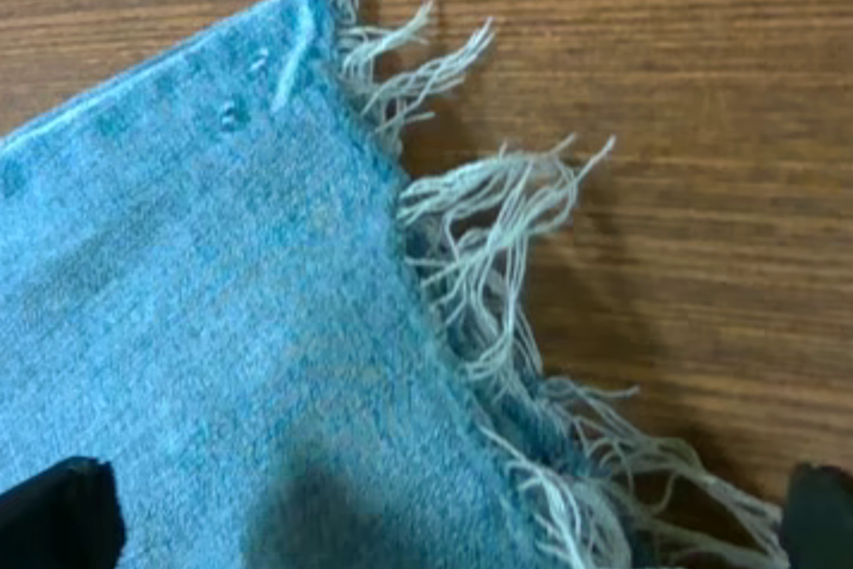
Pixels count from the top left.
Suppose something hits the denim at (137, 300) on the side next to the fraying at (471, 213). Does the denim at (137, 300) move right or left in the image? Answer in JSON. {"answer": "left"}
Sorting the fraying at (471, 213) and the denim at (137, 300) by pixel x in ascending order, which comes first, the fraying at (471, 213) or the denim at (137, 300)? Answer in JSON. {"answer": "the denim"}
